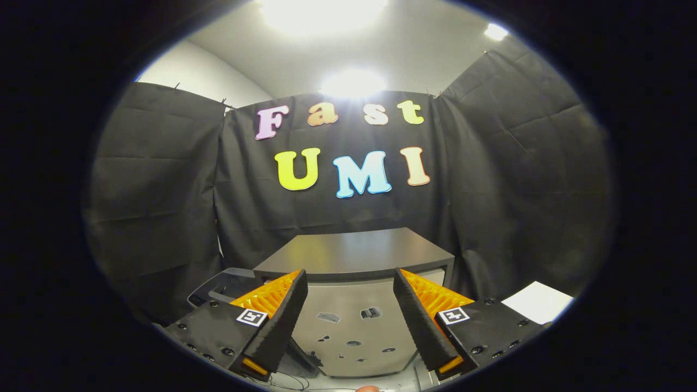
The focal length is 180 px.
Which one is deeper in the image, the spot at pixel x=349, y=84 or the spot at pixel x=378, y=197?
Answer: spot at pixel x=349, y=84
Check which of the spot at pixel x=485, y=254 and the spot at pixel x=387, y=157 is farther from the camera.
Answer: spot at pixel x=387, y=157
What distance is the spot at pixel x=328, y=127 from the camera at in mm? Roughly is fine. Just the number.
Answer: 1143
